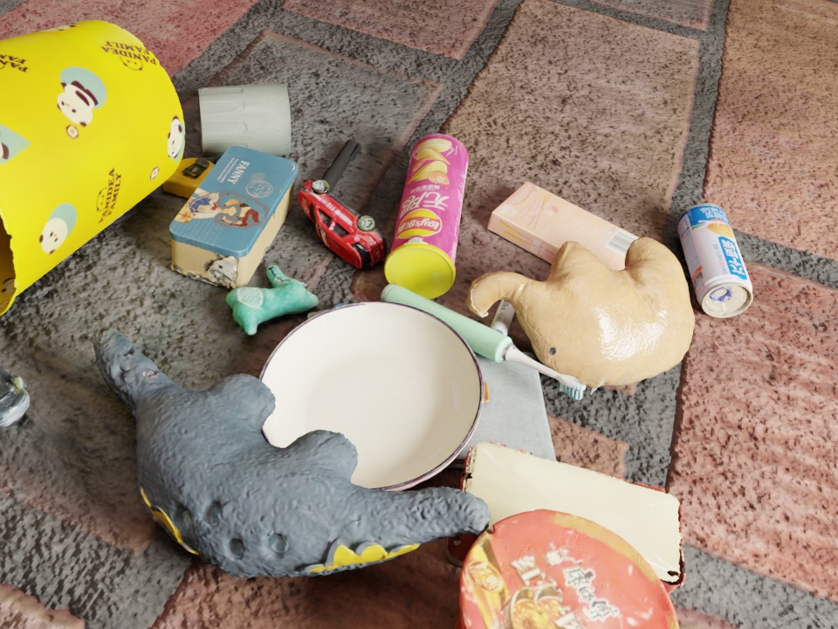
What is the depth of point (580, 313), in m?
0.710
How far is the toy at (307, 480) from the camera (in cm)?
59.9
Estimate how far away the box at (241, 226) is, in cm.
85.0
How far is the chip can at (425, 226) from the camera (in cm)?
87.0
